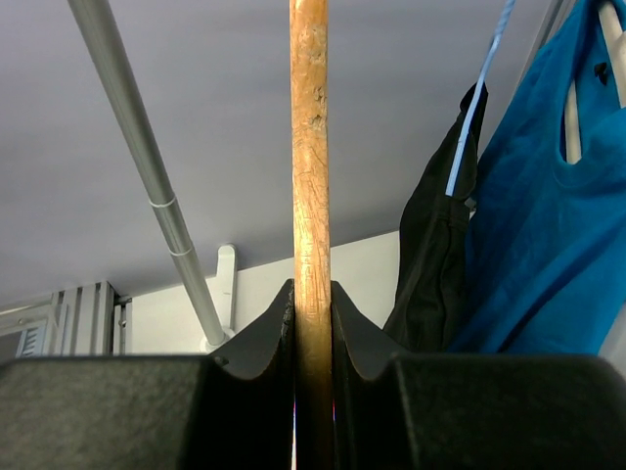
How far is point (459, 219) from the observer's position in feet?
0.65

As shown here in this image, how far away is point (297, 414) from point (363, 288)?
0.54m

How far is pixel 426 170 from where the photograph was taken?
517 millimetres

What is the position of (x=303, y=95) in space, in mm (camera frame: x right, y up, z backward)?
(-4, 42, -111)

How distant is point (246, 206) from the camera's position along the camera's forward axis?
62.0 cm

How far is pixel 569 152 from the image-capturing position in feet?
0.88

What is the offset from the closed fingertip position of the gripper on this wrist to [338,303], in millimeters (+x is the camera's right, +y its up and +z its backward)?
(8, 0, 33)

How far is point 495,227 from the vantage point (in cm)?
42.8

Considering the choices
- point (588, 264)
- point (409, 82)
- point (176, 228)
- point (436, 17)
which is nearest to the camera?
point (588, 264)

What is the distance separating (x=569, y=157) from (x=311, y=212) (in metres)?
0.24

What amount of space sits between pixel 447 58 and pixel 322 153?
1.640 ft

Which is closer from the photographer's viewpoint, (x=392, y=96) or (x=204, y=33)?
(x=204, y=33)

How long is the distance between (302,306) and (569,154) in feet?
0.82

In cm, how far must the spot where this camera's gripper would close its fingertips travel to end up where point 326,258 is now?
3.7

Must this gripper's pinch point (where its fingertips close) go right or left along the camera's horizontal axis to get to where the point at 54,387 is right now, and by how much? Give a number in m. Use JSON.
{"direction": "left", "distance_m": 0.021}

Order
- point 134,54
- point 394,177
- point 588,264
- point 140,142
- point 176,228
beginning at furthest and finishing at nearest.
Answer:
point 394,177
point 134,54
point 176,228
point 140,142
point 588,264

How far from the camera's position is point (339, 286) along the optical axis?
13.7 cm

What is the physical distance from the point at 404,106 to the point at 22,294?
0.68m

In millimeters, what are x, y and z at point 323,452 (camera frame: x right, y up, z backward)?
(2, -59, -105)

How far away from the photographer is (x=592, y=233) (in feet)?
0.61

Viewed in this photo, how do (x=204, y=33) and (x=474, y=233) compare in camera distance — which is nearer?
(x=204, y=33)

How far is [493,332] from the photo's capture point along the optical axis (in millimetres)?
263

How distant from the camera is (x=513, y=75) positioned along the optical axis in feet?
1.90

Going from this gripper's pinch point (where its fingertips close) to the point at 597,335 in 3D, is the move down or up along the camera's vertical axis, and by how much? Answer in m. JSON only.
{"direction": "down", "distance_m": 0.025}

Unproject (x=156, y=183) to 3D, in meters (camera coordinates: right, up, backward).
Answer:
(-0.127, 0.044, -0.303)

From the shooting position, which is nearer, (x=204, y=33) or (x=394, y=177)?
(x=204, y=33)

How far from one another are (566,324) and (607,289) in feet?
0.10
